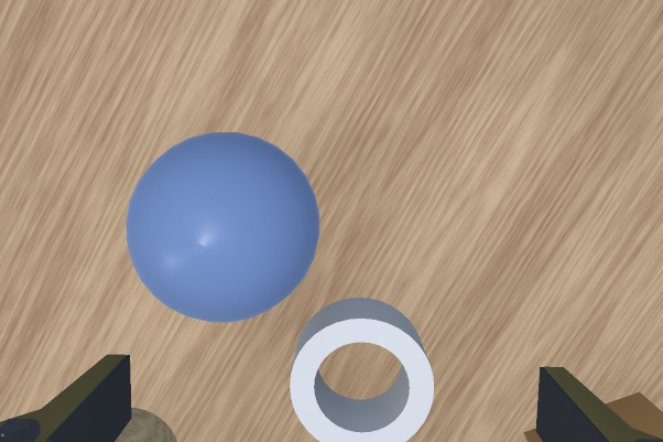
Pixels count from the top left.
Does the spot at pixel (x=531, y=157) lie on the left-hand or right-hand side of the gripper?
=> Right
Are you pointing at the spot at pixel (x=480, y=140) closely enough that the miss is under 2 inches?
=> No
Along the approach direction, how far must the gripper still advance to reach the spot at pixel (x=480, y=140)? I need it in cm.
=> 5.2 centimetres
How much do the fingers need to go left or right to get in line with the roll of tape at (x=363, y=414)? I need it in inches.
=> Right 0.4 inches
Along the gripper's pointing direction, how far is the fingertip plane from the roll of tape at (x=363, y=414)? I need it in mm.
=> 44 millimetres
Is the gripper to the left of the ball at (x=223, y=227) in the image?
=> No
